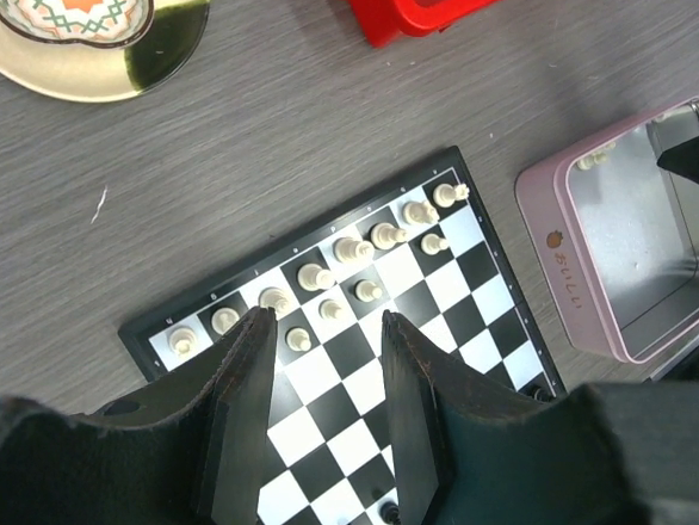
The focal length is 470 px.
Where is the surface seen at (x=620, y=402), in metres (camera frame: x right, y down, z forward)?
(0.020, 0.010, 0.034)

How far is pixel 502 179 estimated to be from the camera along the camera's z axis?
40.6cm

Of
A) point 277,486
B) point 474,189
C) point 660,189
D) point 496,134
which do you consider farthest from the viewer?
point 660,189

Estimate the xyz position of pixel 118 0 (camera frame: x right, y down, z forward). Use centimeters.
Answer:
(-14.3, -16.3, 28.5)

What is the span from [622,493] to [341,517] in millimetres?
353

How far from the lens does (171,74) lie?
29.3cm

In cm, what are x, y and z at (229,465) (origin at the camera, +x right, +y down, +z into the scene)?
(-2.1, 3.6, 8.1)

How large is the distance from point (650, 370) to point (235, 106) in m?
0.470

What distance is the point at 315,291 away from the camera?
1.083ft

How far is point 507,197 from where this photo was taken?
16.08 inches

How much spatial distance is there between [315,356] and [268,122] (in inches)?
6.67

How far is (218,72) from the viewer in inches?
12.59

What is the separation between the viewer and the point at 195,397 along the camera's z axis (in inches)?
3.00

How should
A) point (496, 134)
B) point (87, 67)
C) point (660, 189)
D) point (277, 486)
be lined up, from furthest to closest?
point (660, 189), point (496, 134), point (277, 486), point (87, 67)

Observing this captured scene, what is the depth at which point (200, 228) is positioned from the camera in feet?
1.041

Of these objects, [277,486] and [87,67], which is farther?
[277,486]

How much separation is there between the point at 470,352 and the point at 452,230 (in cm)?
9.9

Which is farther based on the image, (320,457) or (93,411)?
(320,457)

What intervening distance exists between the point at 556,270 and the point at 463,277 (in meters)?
0.094

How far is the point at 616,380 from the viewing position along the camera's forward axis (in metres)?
0.459

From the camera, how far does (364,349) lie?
344 mm

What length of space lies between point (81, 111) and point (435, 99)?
25.9cm
